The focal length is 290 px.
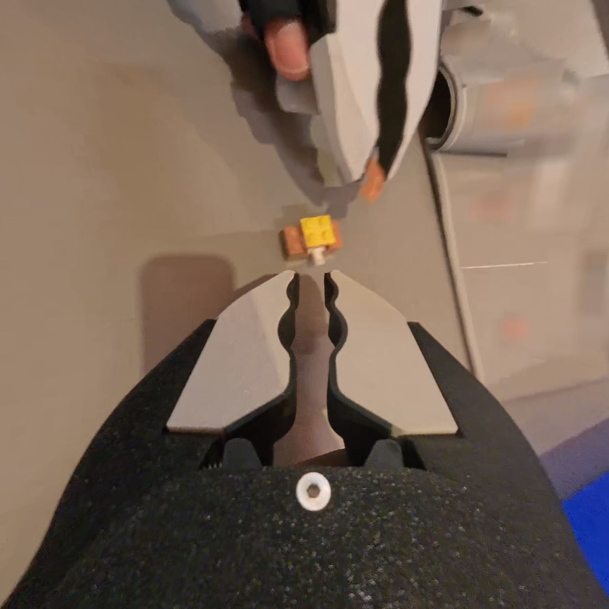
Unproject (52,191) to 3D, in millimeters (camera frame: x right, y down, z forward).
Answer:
(-133, -60, 154)

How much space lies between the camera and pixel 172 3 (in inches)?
7.26

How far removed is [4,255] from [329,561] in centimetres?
19.3

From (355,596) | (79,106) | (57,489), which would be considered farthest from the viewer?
(79,106)

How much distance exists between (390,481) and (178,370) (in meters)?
0.058

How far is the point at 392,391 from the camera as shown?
72 millimetres

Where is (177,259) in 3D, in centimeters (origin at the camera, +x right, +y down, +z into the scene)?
(-7.1, -2.6, 16.3)

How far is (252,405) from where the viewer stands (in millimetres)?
69

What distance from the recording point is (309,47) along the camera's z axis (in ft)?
0.378

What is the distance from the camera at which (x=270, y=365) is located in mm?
79

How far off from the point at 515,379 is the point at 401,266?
0.370 feet

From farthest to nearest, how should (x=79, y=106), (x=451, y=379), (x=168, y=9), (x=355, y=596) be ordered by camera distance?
(x=168, y=9)
(x=79, y=106)
(x=451, y=379)
(x=355, y=596)

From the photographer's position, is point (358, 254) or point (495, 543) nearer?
point (495, 543)

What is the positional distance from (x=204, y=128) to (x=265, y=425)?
0.601ft

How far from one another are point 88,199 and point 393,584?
199mm

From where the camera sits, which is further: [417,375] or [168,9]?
[168,9]

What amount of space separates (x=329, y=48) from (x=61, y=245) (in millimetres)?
158

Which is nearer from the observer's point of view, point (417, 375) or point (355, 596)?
point (355, 596)

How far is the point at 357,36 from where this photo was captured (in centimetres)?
10.8

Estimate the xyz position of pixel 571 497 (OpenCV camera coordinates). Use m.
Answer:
(0.181, 0.130, 0.191)

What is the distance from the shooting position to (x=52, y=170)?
155mm

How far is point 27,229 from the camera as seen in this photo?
149mm

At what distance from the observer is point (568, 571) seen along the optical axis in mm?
45
